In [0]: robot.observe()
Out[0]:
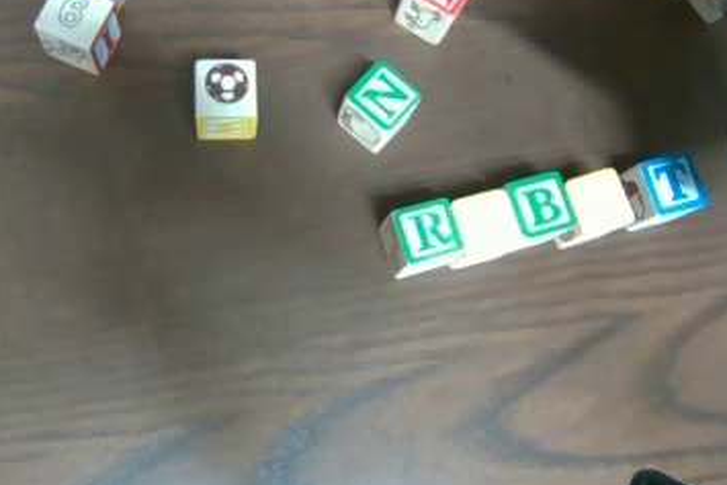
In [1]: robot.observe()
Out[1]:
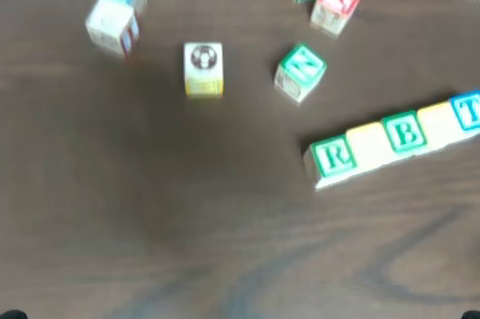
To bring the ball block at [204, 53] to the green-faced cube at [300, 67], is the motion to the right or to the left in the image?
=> right
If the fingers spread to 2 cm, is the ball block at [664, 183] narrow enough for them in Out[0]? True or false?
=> false
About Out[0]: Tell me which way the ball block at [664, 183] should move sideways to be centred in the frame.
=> left
